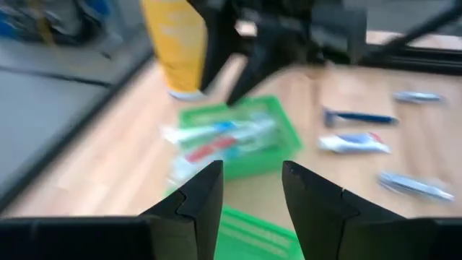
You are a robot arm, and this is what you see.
To tow the toothpaste tube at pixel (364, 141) toward the nearer side edge of the picture, do you pull it right?
Yes
The toothpaste tube would end up on which side, left or right, if the picture were turned through 180°?
Left
